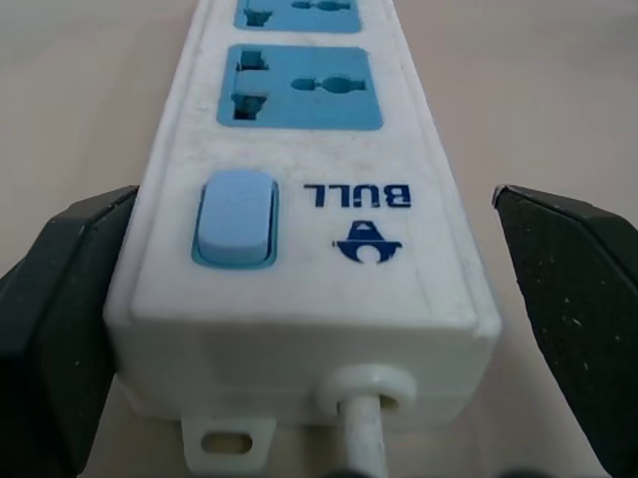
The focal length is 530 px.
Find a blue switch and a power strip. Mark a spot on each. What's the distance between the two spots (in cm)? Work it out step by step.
Blue switch: at (235, 230), depth ≈ 7.8 cm
Power strip: at (301, 281), depth ≈ 7.4 cm
Offset across the image ≈ 1.2 cm
Depth offset = 7.8 - 7.4 = 0.4 cm
Distance = √(offset across the image² + depth offset²) = √(1.2² + 0.4²) = 1.3 cm
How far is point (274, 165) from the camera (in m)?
0.093
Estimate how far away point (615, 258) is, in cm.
6.8
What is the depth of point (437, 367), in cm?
7.6
